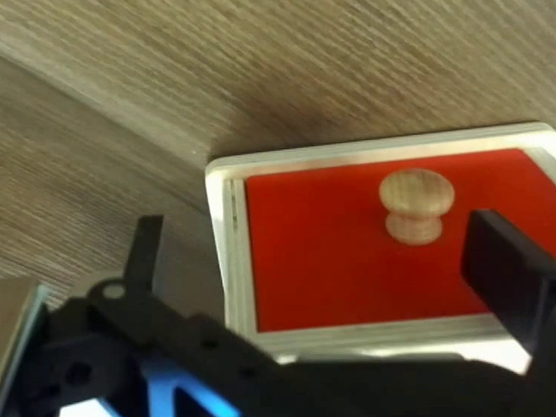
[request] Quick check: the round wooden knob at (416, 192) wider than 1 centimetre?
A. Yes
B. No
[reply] A
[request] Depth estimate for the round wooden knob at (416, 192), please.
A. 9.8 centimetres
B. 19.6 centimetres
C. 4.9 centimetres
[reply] B
